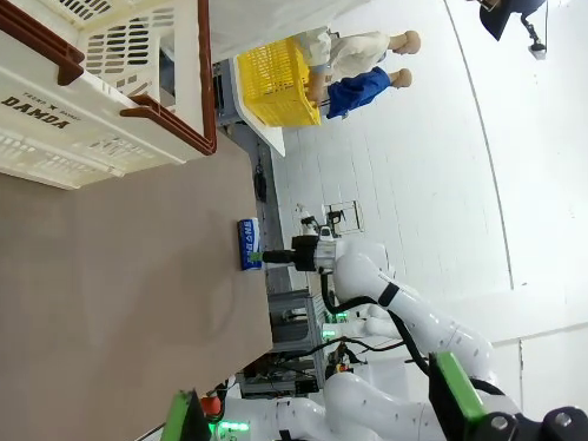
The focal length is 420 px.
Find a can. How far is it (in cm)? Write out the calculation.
Pixel: (249, 244)
Opposite edges: (247, 219), (251, 269)
Apparent size = √((251 - 247)² + (269 - 219)²) = 50 px
True size ≈ 12.9 cm
Depth = focal length × true size / apparent size = 420 × 12.9 / 50 = 108.4 cm
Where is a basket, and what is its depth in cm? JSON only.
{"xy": [34, 120], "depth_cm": 28.7}
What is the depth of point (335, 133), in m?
4.871
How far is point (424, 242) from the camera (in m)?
4.562
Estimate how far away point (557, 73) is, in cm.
408.2
